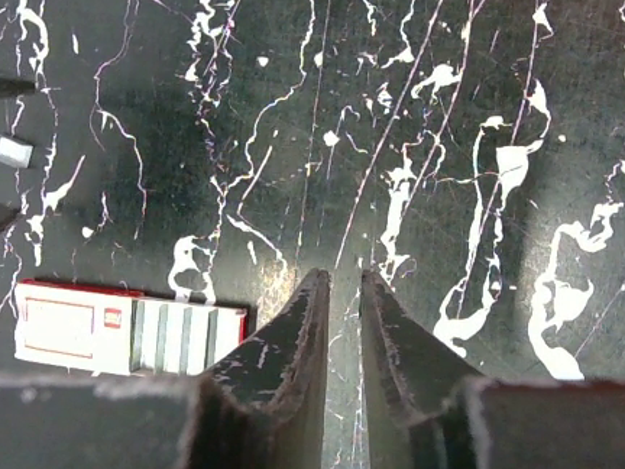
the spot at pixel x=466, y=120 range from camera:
9.3 inches
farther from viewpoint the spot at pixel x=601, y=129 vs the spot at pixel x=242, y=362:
the spot at pixel x=601, y=129
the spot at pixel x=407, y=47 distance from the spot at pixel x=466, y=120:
1.6 inches
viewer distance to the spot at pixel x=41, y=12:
11.6 inches
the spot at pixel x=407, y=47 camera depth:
9.5 inches
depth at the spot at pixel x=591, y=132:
8.8 inches
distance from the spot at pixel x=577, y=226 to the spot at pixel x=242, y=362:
7.3 inches
